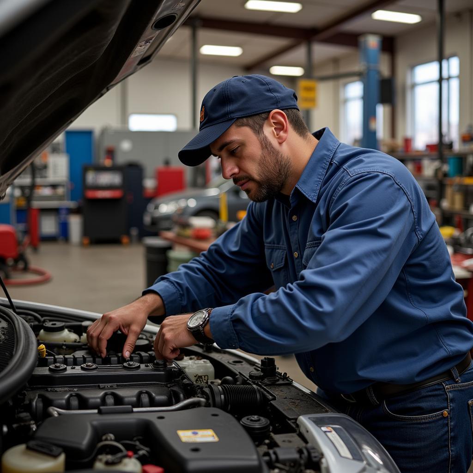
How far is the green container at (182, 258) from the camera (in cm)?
468.8
